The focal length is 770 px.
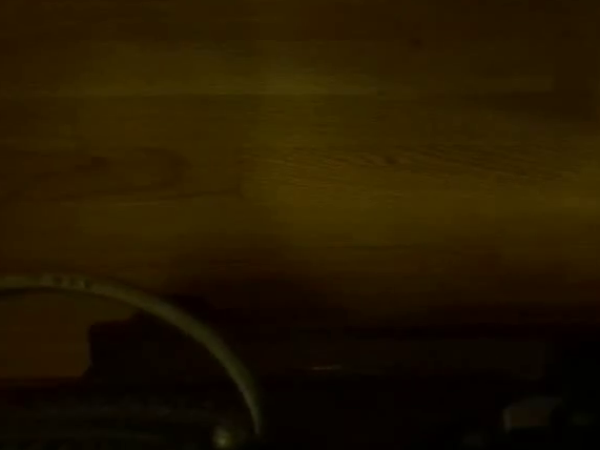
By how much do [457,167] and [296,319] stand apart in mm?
267

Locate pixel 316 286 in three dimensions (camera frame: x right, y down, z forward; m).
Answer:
(0.021, 0.073, 0.923)

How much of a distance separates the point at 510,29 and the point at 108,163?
18.22 inches

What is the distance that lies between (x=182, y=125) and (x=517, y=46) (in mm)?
372

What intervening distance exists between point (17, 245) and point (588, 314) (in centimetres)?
67.2

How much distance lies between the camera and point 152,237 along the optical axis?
0.937 m

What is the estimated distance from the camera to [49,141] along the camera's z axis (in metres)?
0.923

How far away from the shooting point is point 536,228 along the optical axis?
856mm

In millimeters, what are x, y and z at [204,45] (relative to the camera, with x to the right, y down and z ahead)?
(-95, -186, 862)

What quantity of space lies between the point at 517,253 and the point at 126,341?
434 mm

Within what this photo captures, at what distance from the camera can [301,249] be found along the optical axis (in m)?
0.912

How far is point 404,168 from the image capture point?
2.827ft

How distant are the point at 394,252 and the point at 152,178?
28.2cm

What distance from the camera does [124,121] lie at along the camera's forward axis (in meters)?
0.902

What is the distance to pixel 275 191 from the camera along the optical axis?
2.939 ft

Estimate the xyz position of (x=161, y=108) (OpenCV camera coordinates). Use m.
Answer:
(-0.144, -0.123, 0.890)

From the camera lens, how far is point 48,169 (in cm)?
93.4

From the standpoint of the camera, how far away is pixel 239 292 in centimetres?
94.2
